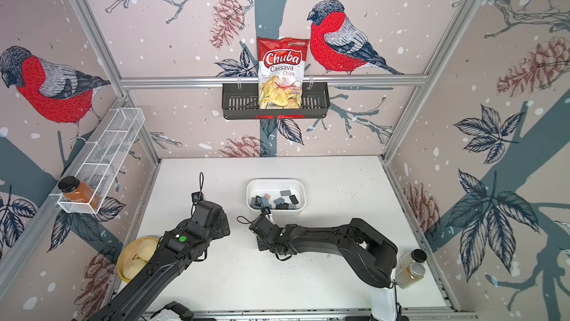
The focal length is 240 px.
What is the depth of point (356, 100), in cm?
106.1
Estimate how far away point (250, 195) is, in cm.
106.9
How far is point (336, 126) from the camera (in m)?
1.170
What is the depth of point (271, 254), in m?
0.907
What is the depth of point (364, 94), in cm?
104.8
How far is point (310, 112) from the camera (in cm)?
94.6
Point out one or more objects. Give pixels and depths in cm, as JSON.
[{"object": "Chuba cassava chips bag", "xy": [281, 81], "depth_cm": 86.7}]
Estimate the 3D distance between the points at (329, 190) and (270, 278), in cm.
46.6
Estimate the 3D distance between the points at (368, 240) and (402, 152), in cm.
79.8
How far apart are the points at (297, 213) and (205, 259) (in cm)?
45.6
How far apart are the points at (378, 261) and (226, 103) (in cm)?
75.1
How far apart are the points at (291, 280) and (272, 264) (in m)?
0.087
